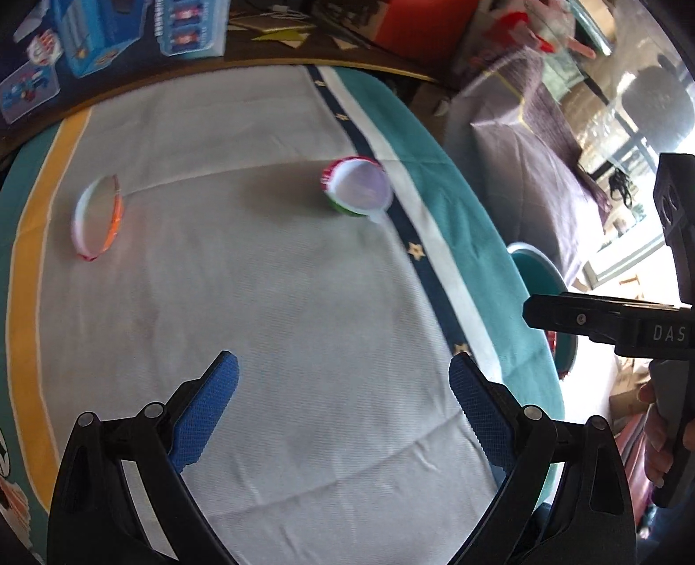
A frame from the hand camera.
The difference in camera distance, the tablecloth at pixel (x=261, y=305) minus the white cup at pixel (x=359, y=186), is -6 cm.
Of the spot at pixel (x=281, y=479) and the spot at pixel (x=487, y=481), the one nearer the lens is the spot at pixel (x=281, y=479).
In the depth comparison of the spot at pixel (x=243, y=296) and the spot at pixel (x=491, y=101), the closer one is the spot at pixel (x=243, y=296).
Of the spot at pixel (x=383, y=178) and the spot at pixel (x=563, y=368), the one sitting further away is the spot at pixel (x=563, y=368).
